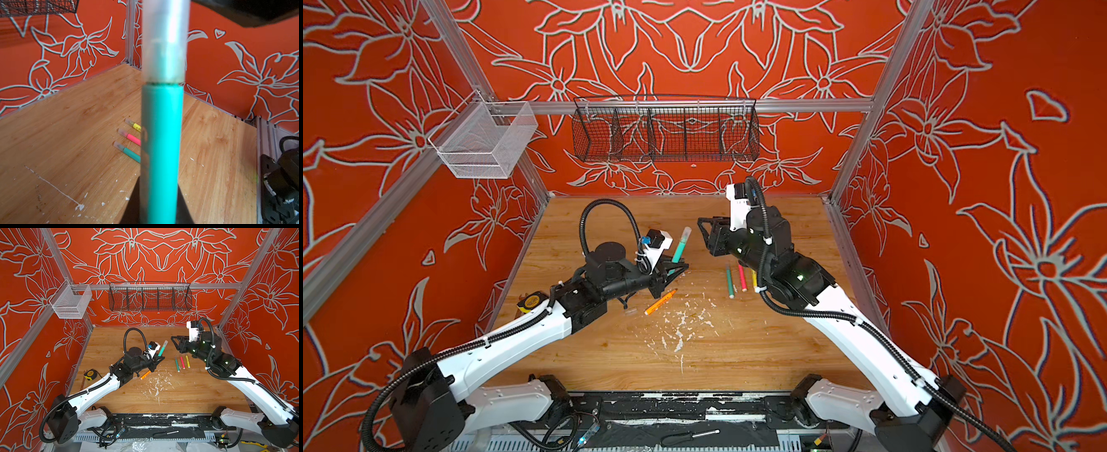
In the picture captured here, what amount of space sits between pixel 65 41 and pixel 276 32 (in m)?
0.742

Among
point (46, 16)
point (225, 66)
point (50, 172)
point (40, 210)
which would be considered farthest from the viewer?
point (225, 66)

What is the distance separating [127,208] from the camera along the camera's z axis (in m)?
0.072

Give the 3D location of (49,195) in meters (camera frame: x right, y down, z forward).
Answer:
(-0.214, 0.168, 0.304)

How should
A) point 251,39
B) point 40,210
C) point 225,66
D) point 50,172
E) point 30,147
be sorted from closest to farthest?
point 40,210 → point 50,172 → point 30,147 → point 251,39 → point 225,66

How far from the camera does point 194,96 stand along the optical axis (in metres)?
0.713

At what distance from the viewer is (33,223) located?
0.893 feet

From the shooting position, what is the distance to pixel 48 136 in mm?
396

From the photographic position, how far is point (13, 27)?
1.227 feet

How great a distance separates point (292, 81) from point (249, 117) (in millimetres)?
205

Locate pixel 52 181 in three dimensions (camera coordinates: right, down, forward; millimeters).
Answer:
(-222, 149, 322)

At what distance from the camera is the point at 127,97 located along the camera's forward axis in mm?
564

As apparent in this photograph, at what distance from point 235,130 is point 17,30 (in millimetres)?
772

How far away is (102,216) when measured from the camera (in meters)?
0.291

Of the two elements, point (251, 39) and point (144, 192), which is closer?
point (144, 192)

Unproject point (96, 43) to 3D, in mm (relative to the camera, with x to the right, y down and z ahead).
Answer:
(-241, -291, 605)

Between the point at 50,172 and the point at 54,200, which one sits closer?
the point at 54,200

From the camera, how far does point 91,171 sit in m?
0.348

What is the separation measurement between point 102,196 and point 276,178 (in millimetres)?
438

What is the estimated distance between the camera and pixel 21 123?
41.3 centimetres

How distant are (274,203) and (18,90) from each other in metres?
0.806

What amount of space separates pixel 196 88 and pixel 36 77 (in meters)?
0.674

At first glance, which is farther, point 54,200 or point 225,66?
point 225,66
